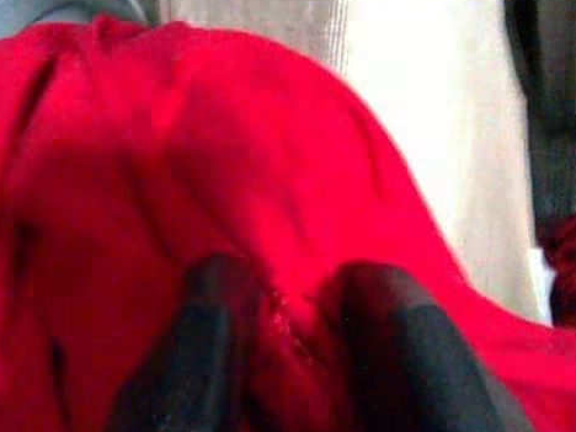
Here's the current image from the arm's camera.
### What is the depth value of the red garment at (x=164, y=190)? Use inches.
4.3 in

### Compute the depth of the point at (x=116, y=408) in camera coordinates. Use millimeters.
62 mm

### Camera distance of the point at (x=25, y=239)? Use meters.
0.112 m

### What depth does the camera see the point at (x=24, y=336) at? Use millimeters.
99 mm

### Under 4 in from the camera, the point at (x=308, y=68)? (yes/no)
no

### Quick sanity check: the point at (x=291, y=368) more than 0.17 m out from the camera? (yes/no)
no

